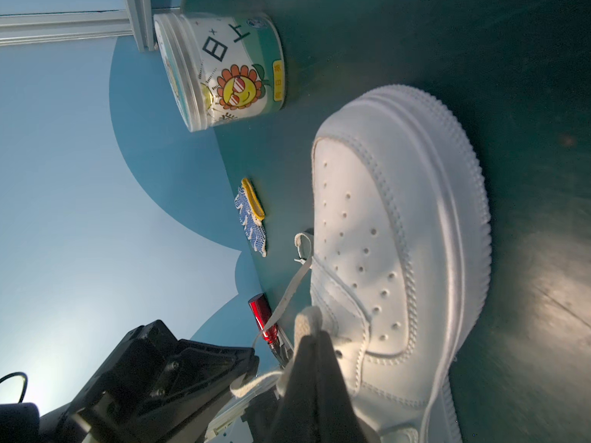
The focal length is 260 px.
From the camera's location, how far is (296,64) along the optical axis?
0.19m

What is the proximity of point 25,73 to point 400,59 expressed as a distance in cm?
70.1

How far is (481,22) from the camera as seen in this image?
0.08m

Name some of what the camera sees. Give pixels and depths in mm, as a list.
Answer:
- printed tub (223, 68): 188 mm

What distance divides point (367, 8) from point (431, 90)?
2.10 inches

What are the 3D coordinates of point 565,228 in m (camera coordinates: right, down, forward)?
(0.093, 0.002, 0.083)

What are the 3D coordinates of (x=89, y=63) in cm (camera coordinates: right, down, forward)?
(-41.9, -30.3, 52.5)

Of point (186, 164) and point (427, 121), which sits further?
point (186, 164)

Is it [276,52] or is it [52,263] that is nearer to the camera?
[276,52]

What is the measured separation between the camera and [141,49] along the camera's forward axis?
0.54 metres

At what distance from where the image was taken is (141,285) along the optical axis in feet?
2.26

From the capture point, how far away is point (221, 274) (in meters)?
0.77

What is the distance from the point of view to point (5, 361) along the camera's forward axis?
0.62 meters

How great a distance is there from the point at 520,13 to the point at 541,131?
0.04 meters

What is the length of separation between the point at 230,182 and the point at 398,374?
1.932 ft

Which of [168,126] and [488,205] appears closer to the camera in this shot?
[488,205]

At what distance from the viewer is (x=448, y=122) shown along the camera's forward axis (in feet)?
0.31

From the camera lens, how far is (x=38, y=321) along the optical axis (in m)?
0.62
